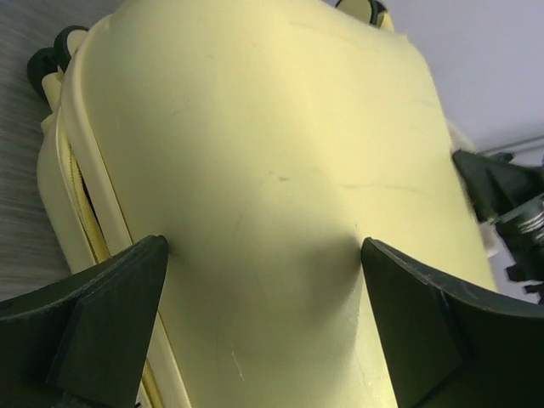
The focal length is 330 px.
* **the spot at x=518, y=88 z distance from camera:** 58 cm
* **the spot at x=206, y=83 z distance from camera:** 14 cm
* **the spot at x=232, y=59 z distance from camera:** 14 cm
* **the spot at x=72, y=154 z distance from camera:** 15 cm
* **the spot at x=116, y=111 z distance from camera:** 14 cm
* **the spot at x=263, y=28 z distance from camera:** 15 cm
